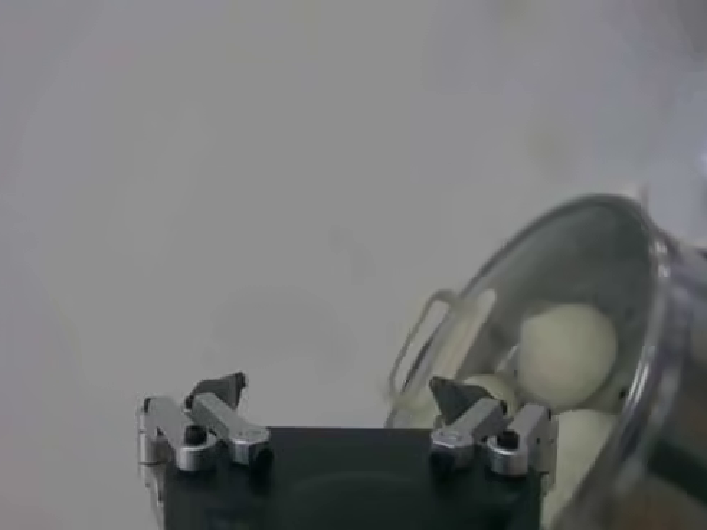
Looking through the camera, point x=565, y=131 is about 70.5cm away.
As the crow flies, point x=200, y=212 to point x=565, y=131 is 53.5cm.
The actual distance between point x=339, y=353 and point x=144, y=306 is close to 28.1cm.
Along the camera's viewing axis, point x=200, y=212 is 65.0cm out.
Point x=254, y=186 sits 65.6cm from the camera.
